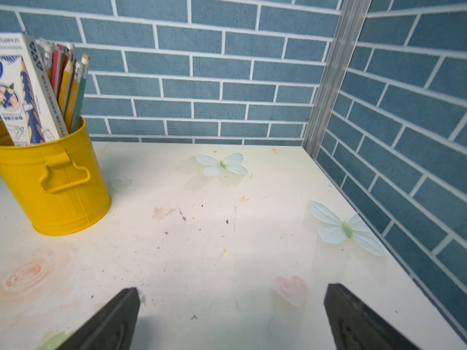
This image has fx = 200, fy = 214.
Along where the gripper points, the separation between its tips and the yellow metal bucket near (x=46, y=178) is 5 inches.
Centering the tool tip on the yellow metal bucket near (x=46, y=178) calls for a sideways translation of 8 inches left.
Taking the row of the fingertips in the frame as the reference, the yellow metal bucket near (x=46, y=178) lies above it.
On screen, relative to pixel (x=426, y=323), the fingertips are higher.
